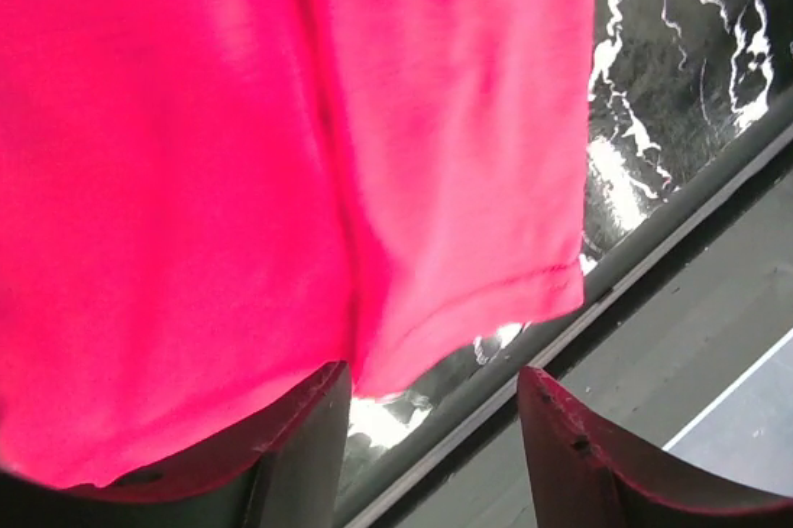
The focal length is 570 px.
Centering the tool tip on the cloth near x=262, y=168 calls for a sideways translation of 2.0 in left.
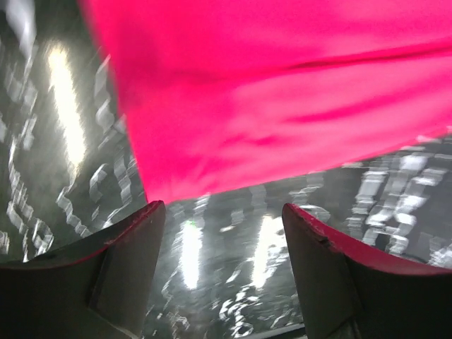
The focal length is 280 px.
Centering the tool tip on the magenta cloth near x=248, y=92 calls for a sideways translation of 0.7 in right.
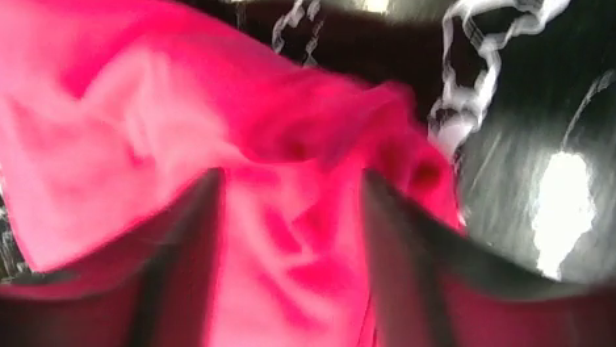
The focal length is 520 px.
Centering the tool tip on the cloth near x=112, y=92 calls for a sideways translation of 2.5 in left.
